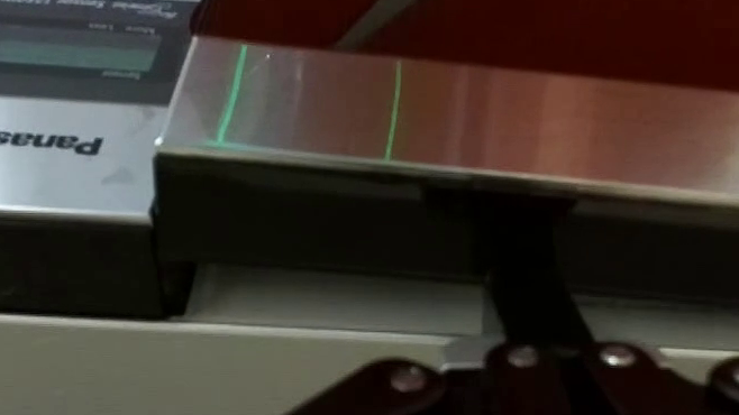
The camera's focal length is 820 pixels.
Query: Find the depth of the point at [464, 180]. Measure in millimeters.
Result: 159 millimeters, roughly.
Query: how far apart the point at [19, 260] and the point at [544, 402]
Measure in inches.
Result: I'd say 4.5 inches.
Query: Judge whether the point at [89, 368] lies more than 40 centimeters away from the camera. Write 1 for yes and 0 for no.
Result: 0
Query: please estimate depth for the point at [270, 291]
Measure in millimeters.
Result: About 190 millimeters from the camera.
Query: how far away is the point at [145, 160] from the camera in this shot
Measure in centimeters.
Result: 17.7 centimeters from the camera.
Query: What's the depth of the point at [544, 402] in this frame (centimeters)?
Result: Its depth is about 11.1 centimeters.
